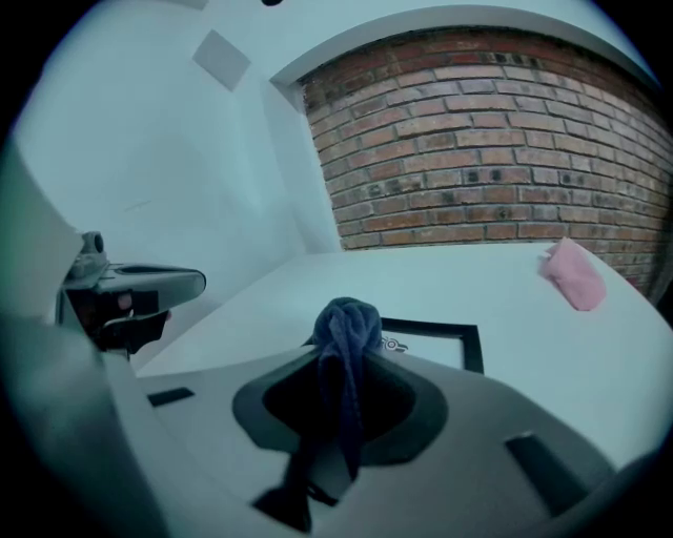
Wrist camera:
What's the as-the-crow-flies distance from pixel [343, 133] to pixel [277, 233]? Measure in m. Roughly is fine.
About 0.43 m
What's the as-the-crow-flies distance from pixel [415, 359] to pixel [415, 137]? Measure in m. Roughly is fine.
About 0.58 m
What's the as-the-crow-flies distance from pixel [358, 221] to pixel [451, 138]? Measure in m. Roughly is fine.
About 0.43 m
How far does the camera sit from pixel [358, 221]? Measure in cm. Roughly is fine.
About 60 cm
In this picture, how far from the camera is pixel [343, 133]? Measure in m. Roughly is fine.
About 0.46 m
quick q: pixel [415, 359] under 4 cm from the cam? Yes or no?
No
